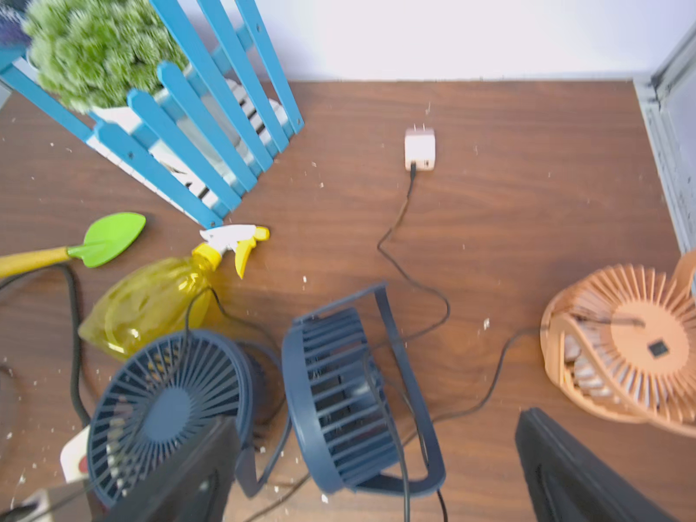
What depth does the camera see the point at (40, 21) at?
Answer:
0.30 metres
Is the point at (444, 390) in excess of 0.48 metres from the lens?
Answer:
no
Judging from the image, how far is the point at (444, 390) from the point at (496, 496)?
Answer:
0.09 metres
